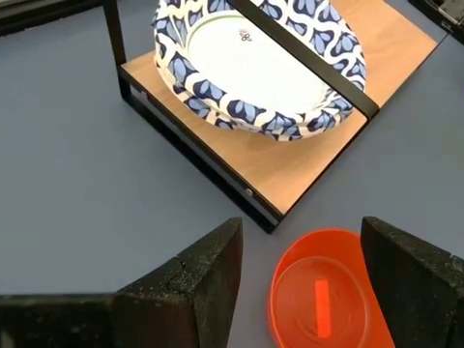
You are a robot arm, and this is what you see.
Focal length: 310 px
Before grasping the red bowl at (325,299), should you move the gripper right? yep
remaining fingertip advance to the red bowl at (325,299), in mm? Roughly 134 millimetres.
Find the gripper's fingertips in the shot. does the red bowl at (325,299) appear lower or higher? Lower.
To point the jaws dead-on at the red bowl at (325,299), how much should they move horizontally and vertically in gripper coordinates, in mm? Right: 36 millimetres, then down: 147 millimetres.
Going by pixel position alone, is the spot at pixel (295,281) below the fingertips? Yep.
